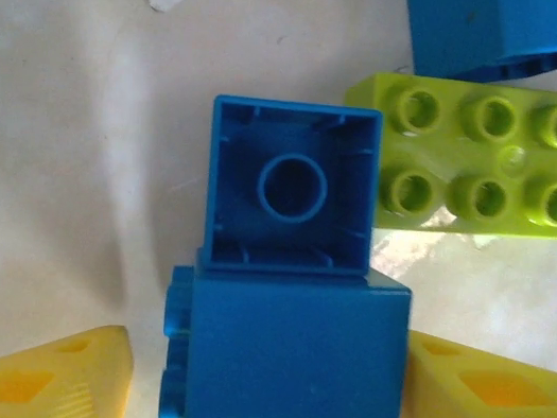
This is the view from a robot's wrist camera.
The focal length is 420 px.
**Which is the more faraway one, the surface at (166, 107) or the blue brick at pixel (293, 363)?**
the surface at (166, 107)

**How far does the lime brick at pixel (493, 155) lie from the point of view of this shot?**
8.7 centimeters

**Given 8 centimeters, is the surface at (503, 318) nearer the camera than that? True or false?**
false

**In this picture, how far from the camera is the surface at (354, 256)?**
8.0 centimeters

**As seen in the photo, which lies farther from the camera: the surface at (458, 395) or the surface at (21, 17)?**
the surface at (21, 17)

